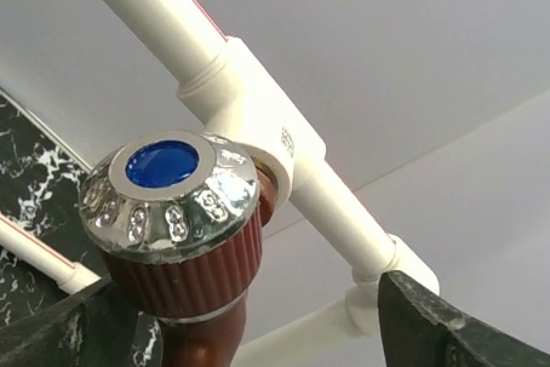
[request] To spot the dark reddish-brown faucet near the beginning of an edge-to-edge sweep of the photo, should the sweep begin at the left or right edge?
A: right
B: left
[reply] B: left
[request] In a per-half count of items, which half's total, right or left, does the dark reddish-brown faucet not add to?
A: left
B: right
[reply] B: right
